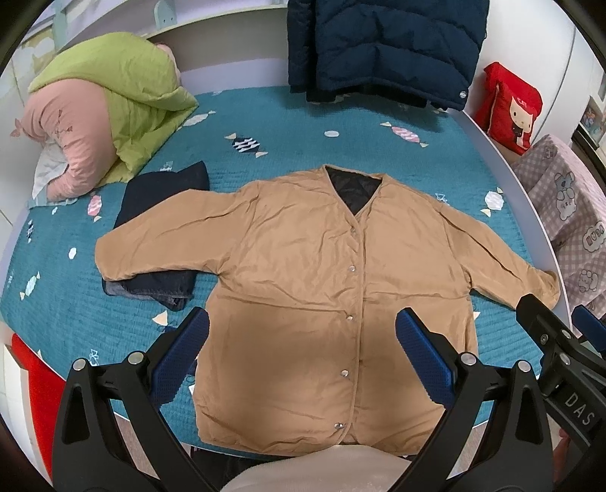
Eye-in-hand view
- What's the z-distance of the point at column 230, row 259 from the camera in inches?
- 15 inches
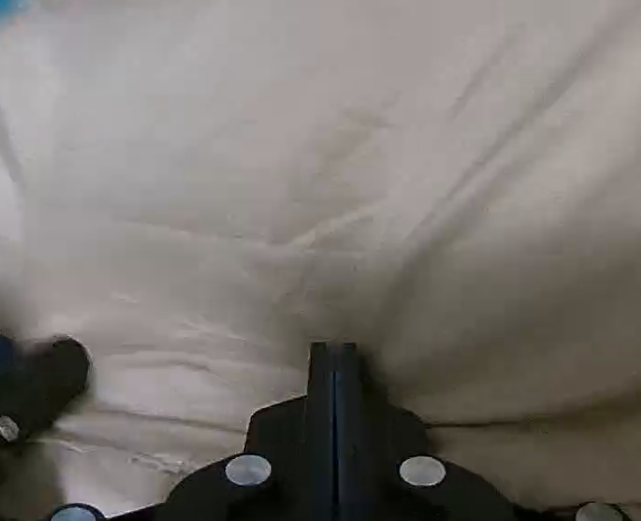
- What's the z-distance of the point at column 212, row 240 from the camera in inches?
- 6 inches
